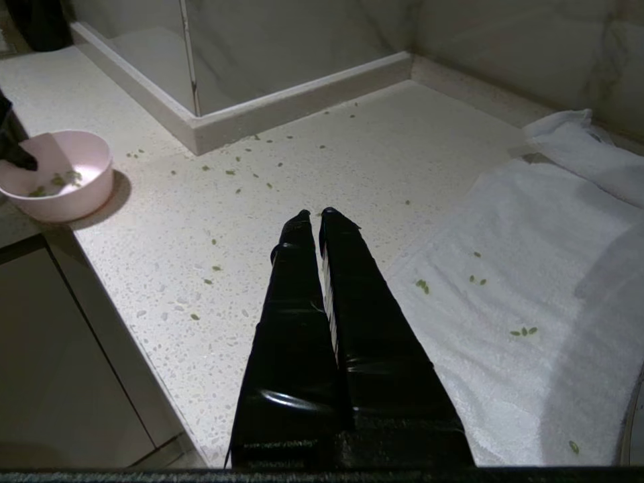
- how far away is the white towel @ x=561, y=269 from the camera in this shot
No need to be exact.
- 0.43 metres.
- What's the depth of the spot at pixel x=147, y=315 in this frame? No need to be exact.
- 0.37 metres.
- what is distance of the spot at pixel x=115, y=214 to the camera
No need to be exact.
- 0.46 metres.
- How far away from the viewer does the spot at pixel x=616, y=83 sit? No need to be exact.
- 0.56 metres.
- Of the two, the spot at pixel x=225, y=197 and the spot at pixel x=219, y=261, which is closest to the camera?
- The spot at pixel x=219, y=261.
